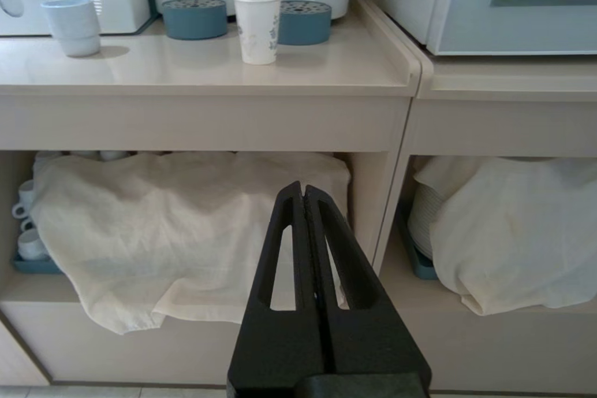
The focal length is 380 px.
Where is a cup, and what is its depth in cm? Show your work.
Location: (74, 30)
Edges: (51, 32), (97, 21)
Span in the image = √((97 - 51)² + (32 - 21)²) = 47 px
Actual span ≈ 7.1 cm
Distance = focal length · actual span / span in the image = 380 · 7.1 / 47 = 57.4 cm
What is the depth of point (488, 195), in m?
0.72
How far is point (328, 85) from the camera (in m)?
0.50
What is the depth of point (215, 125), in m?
0.55
